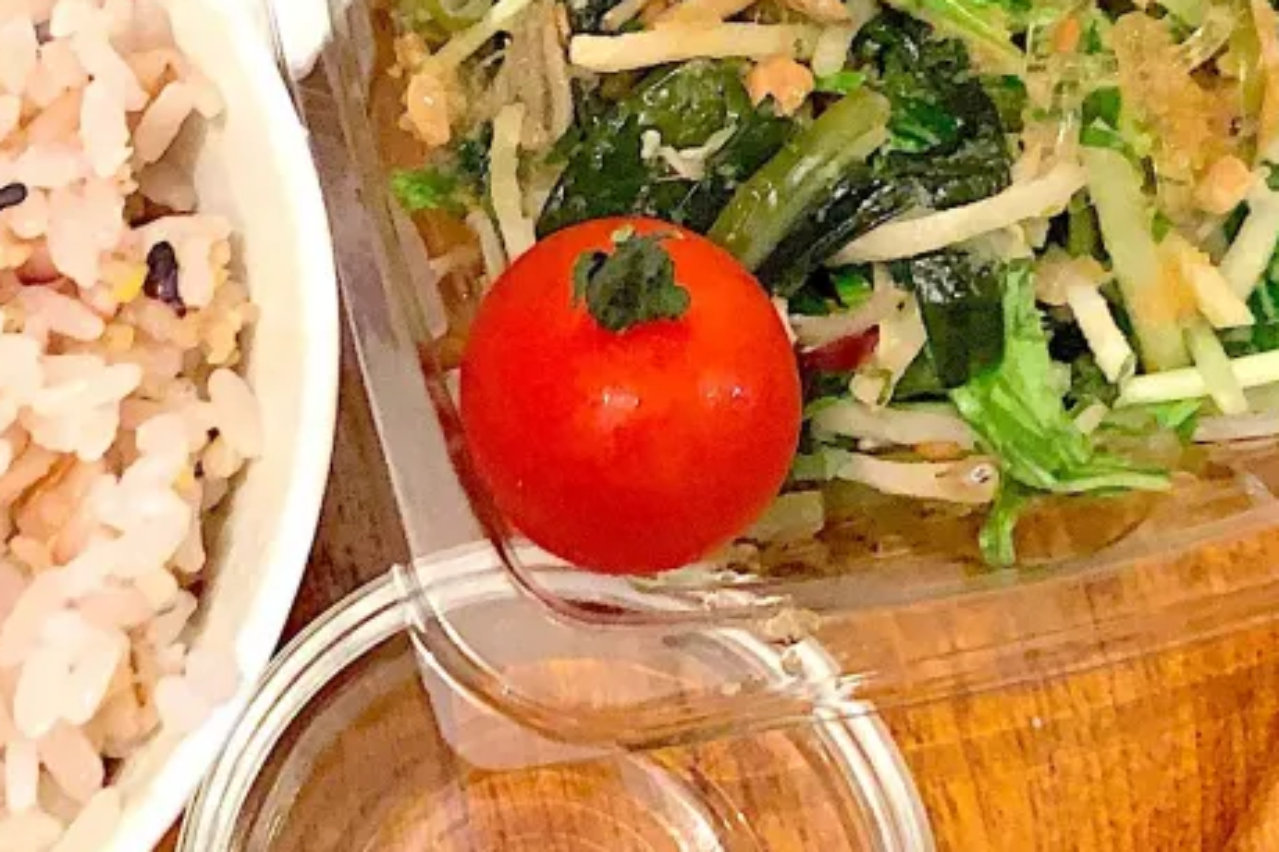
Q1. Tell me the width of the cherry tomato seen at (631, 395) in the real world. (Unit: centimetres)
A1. 2.7

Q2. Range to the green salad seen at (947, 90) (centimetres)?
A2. 25.3

